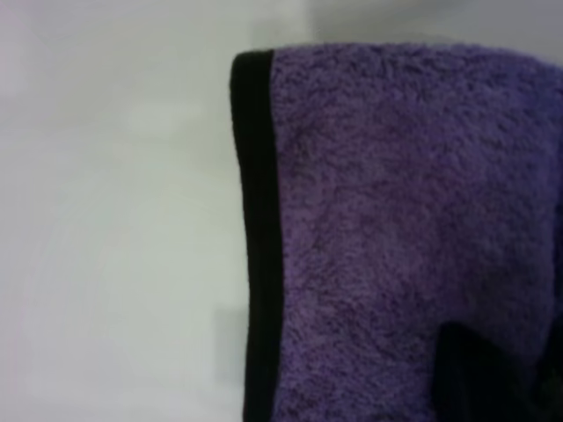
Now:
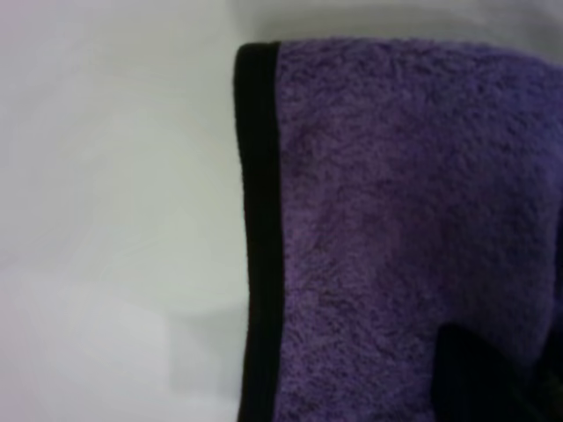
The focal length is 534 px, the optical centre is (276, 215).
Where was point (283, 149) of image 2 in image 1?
moved
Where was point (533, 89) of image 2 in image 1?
moved
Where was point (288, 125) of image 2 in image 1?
moved
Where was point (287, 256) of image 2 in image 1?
moved
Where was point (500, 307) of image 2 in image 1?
moved
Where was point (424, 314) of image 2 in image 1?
moved
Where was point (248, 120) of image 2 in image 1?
moved
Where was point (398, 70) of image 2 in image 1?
moved
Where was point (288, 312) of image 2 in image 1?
moved
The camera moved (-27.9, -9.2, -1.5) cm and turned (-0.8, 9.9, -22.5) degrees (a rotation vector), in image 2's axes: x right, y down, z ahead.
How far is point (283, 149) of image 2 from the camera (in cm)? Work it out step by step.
Match in image 1: it moved, so can't triangulate
Depth ≈ 11.2 cm
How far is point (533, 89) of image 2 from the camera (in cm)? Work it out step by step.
Match in image 1: it moved, so can't triangulate
Depth ≈ 10.8 cm
